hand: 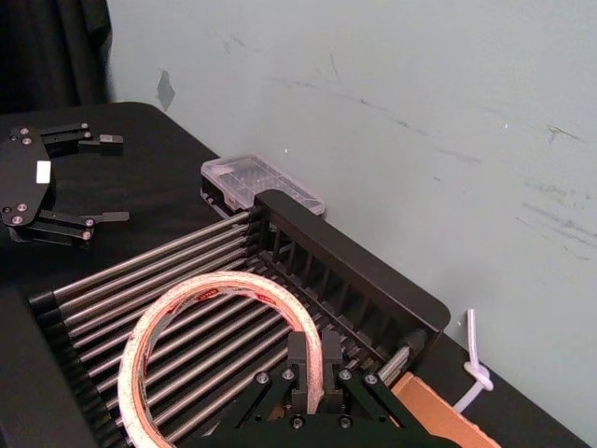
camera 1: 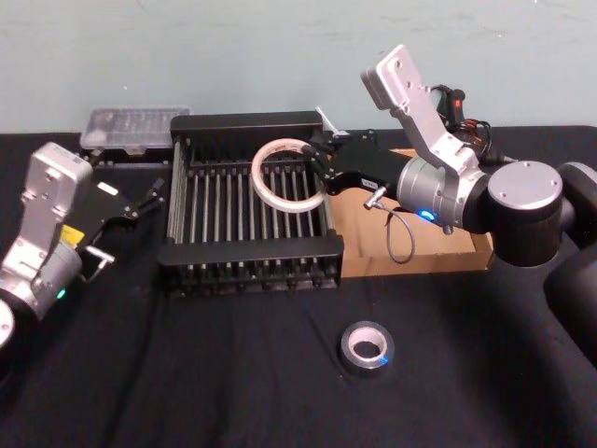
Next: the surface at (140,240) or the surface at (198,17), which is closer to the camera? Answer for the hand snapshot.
The surface at (140,240)
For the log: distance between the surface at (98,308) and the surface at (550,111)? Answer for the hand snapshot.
379 mm
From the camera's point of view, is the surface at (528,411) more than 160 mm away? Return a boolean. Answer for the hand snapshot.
True
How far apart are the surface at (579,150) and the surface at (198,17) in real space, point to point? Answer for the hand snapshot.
540 mm
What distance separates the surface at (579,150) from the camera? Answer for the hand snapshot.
259 mm
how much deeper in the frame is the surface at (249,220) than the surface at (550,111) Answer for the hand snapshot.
115 mm
